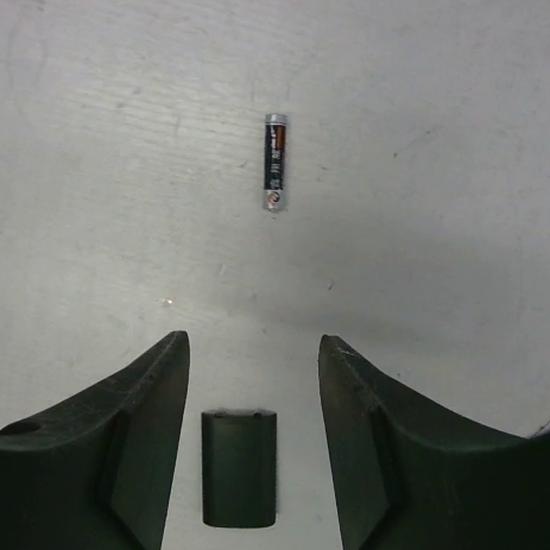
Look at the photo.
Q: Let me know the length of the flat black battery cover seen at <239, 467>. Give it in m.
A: 0.065 m, roughly.
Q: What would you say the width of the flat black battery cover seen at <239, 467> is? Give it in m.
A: Close to 0.039 m.
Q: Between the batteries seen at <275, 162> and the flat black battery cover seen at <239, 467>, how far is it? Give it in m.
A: Roughly 0.155 m.
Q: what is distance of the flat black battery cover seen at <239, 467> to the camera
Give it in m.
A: About 0.243 m from the camera.
